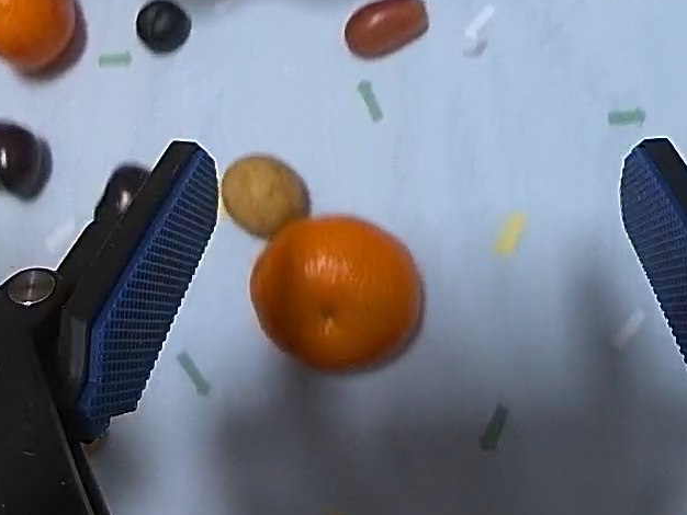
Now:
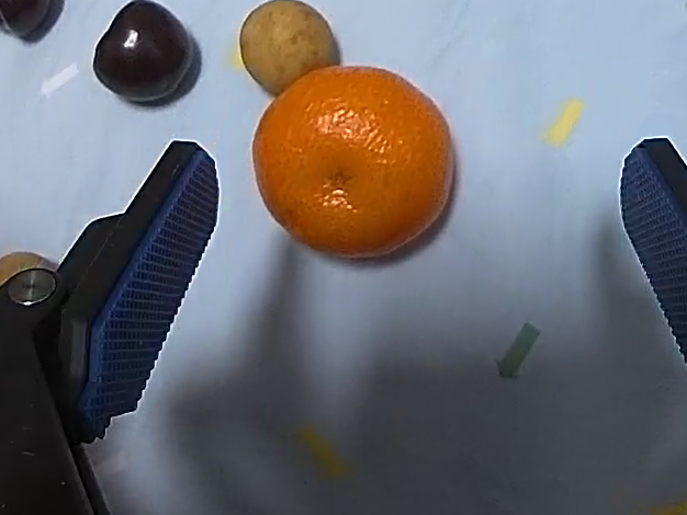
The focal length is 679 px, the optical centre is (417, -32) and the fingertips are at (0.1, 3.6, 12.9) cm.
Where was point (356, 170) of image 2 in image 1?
[341, 306]
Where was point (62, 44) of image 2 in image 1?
[57, 201]
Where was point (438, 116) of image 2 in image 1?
[403, 250]
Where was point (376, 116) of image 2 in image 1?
[353, 259]
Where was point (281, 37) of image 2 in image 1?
[259, 193]
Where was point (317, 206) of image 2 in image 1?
[312, 336]
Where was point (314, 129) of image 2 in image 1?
[302, 275]
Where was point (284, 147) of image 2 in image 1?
[278, 288]
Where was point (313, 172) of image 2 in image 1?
[306, 310]
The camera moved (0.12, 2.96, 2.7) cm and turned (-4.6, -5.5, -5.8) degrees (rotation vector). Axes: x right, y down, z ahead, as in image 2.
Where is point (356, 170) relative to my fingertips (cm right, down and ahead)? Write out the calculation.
In image 1: (341, 306)
Lens distortion: too large to triangulate
Estimated depth ≈ 14.4 cm
Right of the camera ≈ -1.4 cm
Down from the camera ≈ 4.4 cm
From the fingertips = (right, down, depth) - fingertips = (-1.4, 4.4, 14.4) - (0.1, 3.6, 12.9) = (-1.5, 0.8, 1.5) cm
Between the fingers? maybe
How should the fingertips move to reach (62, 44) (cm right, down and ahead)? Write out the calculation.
In image 1: (57, 201)
Lens distortion: too large to triangulate
Estimated depth ≈ 20.0 cm
Right of the camera ≈ -11.7 cm
Down from the camera ≈ 2.5 cm
From the fingertips = (right, down, depth) - fingertips = (-11.7, 2.5, 20.0) - (0.1, 3.6, 12.9) = (-11.8, -1.1, 7.1) cm
Between the fingers? no
